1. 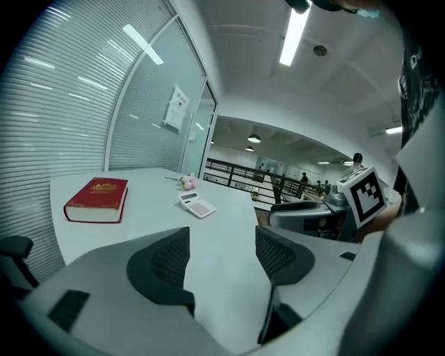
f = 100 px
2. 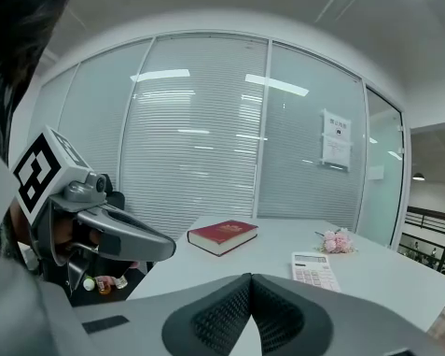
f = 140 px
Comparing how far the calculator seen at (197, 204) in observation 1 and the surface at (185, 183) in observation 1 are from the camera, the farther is the surface at (185, 183) in observation 1.
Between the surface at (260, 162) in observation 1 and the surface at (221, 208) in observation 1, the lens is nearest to the surface at (221, 208) in observation 1.
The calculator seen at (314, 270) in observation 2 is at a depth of 0.28 m.
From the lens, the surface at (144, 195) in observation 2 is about 1.10 m away.
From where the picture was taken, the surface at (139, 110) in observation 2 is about 1.14 m away.
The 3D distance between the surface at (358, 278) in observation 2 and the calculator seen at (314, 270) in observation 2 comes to 0.16 m.
